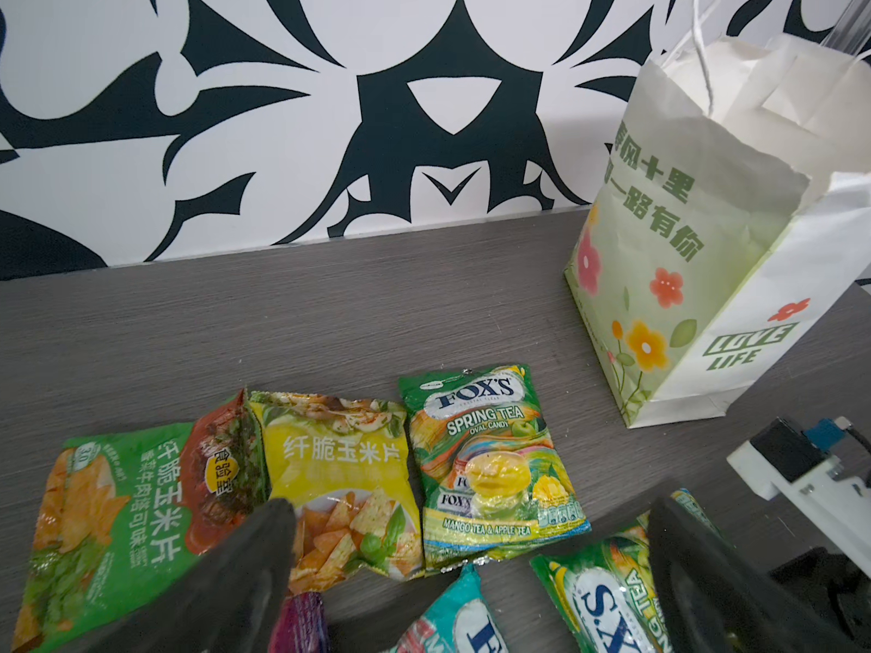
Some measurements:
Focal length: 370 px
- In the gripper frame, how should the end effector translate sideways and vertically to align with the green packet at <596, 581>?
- right by 8.9cm / down by 17.3cm
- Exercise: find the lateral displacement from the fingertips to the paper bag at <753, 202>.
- right by 16.0cm
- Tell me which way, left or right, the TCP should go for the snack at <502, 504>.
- right
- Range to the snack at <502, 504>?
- 28.2cm
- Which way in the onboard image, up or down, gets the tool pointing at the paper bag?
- up
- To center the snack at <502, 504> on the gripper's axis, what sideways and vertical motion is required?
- right by 3.0cm / down by 16.3cm
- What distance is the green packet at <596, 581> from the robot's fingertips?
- 21.0cm
